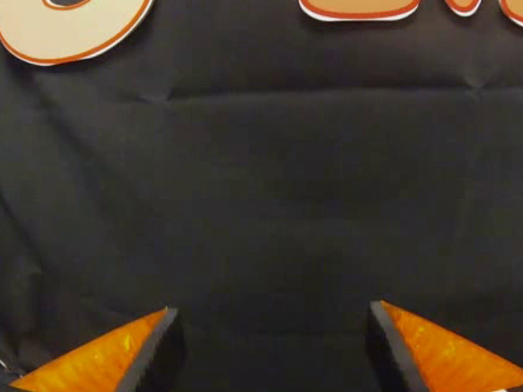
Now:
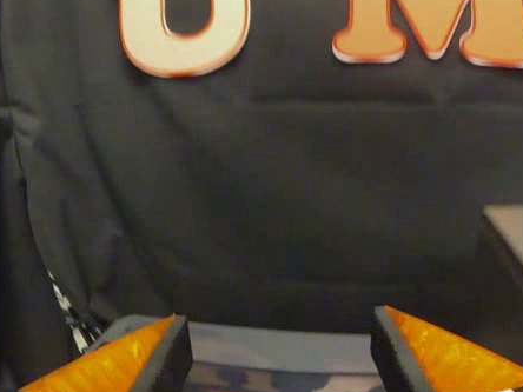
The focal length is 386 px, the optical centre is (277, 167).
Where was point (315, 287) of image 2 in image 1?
[290, 343]
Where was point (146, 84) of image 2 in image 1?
[30, 81]
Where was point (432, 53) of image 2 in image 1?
[461, 9]
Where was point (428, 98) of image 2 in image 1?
[455, 80]
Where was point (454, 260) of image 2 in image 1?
[475, 302]
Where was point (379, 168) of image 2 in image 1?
[378, 191]
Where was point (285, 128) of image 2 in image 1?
[227, 136]
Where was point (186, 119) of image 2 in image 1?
[81, 128]
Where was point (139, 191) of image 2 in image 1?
[42, 227]
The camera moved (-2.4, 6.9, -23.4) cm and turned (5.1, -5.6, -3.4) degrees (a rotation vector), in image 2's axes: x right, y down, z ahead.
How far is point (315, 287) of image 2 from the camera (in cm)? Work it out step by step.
Same point in image 1: (290, 343)
Lens distortion: too large to triangulate
Depth by eye ~ 70.1 cm
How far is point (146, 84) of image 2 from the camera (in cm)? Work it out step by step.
Same point in image 1: (30, 81)
Lens distortion: too large to triangulate
Depth by eye ~ 68.0 cm
